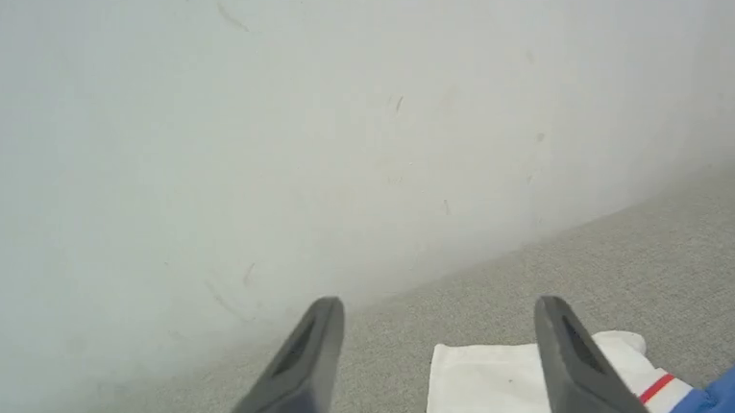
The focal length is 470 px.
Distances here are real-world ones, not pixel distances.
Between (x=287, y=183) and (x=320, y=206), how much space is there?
0.129 feet

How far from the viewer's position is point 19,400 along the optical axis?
0.516 meters

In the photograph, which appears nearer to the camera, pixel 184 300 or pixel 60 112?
pixel 60 112

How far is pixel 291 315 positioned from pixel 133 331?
151 mm

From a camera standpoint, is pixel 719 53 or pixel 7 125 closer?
pixel 7 125

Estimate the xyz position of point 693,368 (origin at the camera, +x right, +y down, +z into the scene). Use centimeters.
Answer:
(19.9, 10.0, 25.5)

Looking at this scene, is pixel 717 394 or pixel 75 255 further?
pixel 75 255

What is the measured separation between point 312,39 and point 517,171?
253 mm

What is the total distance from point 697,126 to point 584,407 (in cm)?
62.0

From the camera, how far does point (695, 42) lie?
0.484 m

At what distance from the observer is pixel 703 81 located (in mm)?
512

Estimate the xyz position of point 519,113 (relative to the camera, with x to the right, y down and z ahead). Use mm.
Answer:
(157, -98, 483)

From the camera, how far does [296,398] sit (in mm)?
78

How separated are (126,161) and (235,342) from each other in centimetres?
22.3

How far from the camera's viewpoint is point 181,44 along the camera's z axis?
39.5 cm

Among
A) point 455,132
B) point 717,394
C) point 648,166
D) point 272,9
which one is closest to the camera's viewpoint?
point 717,394

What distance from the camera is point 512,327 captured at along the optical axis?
1.091 ft

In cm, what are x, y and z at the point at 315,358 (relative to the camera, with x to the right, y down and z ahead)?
(-0.9, 2.7, 8.5)

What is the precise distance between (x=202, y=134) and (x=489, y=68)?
0.264 m

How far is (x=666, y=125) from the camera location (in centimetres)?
53.1

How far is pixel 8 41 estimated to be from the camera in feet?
1.217

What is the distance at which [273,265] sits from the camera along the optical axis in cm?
50.6

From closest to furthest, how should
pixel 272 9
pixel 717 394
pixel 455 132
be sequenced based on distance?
pixel 717 394
pixel 272 9
pixel 455 132
